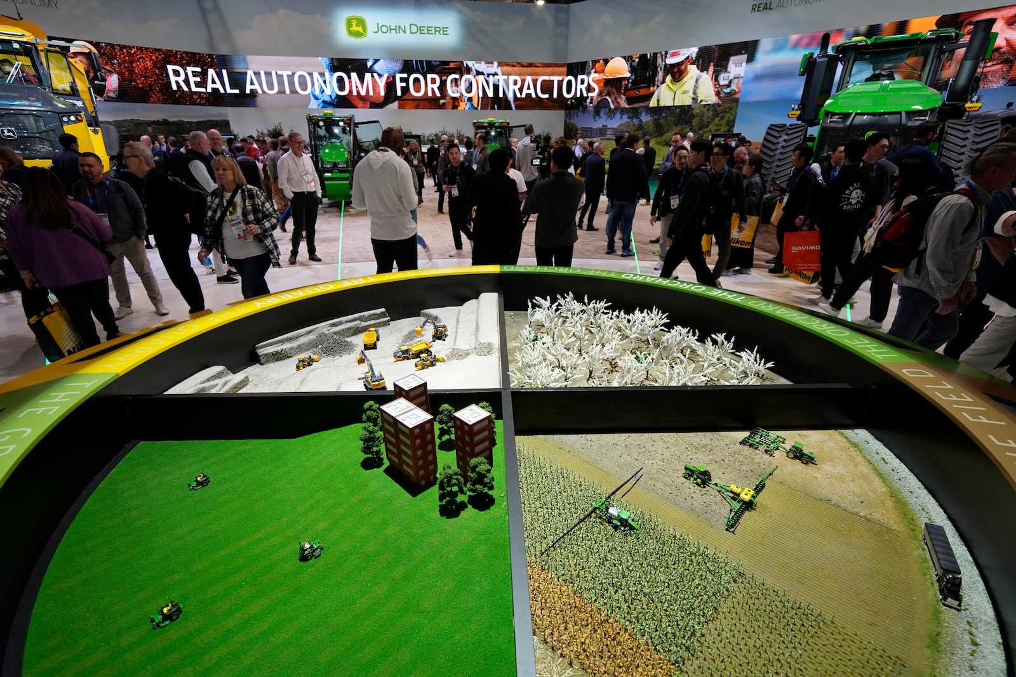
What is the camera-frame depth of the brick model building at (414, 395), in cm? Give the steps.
Edge pixels: (393, 382), (429, 400)
Real size across the view: about 18.1 cm
Apparent size = sqrt((429 - 393)^2 + (400 - 382)^2) = 40 px
Focal length: about 450 px
Depth = focal length * real size / apparent size = 450 * 18.1 / 40 = 203.6 cm
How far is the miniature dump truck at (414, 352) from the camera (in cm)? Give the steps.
Edge pixels: (393, 356), (431, 346)
Real size across the view: about 29.1 cm
Apparent size = sqrt((431 - 393)^2 + (356 - 346)^2) = 39 px
Depth = focal length * real size / apparent size = 450 * 29.1 / 39 = 335.8 cm
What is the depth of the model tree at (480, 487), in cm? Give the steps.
Edge pixels: (479, 457), (481, 510)
Real size across the view: about 20.7 cm
Apparent size = sqrt((481 - 479)^2 + (510 - 457)^2) = 53 px
Depth = focal length * real size / apparent size = 450 * 20.7 / 53 = 175.8 cm
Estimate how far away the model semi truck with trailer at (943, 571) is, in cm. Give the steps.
Edge pixels: (933, 523), (956, 609)
Real size across the view: about 32.5 cm
Apparent size = sqrt((956 - 933)^2 + (609 - 523)^2) = 89 px
Depth = focal length * real size / apparent size = 450 * 32.5 / 89 = 164.3 cm
